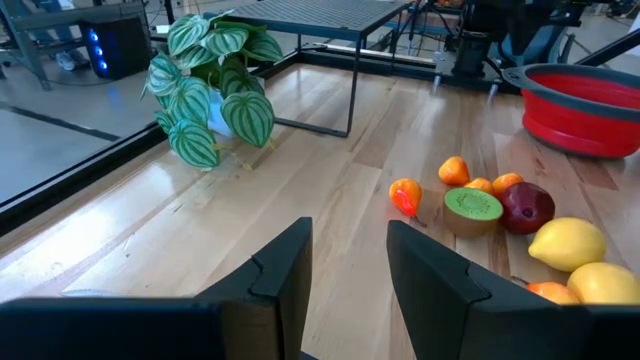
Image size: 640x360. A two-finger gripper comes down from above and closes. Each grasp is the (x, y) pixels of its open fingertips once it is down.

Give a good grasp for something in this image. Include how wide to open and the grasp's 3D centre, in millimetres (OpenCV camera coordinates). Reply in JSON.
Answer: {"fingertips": [[428, 209], [504, 239]], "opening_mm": 71, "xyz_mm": [133, 38, 302]}

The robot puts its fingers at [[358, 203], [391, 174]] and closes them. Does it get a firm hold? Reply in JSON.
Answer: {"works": false, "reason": "misses"}

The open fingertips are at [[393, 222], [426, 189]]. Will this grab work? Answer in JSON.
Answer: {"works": true}

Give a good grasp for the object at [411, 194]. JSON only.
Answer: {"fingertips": [[382, 196], [424, 207]]}

